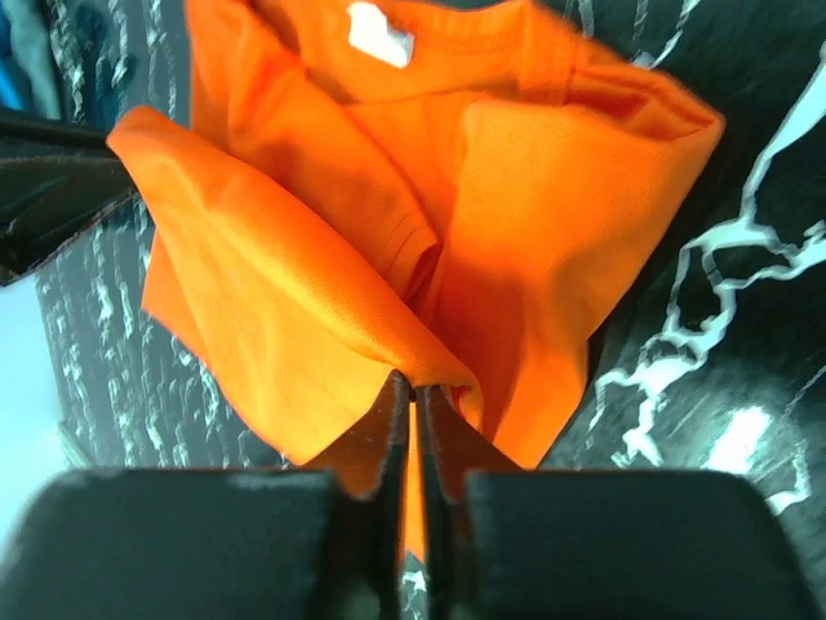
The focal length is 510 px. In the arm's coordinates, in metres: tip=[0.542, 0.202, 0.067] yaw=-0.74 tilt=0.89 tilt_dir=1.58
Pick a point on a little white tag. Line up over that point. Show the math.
Little white tag: pixel (374, 38)
Spot straight below the gripper: (471, 353)
Error right in the picture: about -0.048 m
Error up in the picture: about 0.107 m
Picture right, in the arm's axes = (cos(yaw), sin(yaw)) = (cos(-0.74), sin(-0.74)) = (0.738, -0.674)
Picture up, in the arm's axes = (-sin(yaw), cos(yaw)) = (0.674, 0.738)
Move = error right * picture right + error up * picture up = -0.048 * (0.738, -0.674) + 0.107 * (0.674, 0.738) = (0.037, 0.111) m
Target = tip + move = (0.542, 0.202) + (0.037, 0.111) = (0.579, 0.313) m
Length of the move = sqrt(0.037^2 + 0.111^2) = 0.117 m
Lined up before moving (within 0.02 m)? 0.117 >= 0.02, so no
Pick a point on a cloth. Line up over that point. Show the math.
Cloth: pixel (440, 218)
Spot straight below the gripper: (471, 353)
Error right in the picture: about -0.024 m
Error up in the picture: about 0.044 m
Picture right, in the arm's axes = (cos(yaw), sin(yaw)) = (cos(-0.74), sin(-0.74)) = (0.738, -0.674)
Picture up, in the arm's axes = (-sin(yaw), cos(yaw)) = (0.674, 0.738)
Move = error right * picture right + error up * picture up = -0.024 * (0.738, -0.674) + 0.044 * (0.674, 0.738) = (0.012, 0.049) m
Target = tip + move = (0.542, 0.202) + (0.012, 0.049) = (0.554, 0.251) m
Length of the move = sqrt(0.012^2 + 0.049^2) = 0.050 m
Lined up before moving (within 0.02 m)? 0.050 >= 0.02, so no
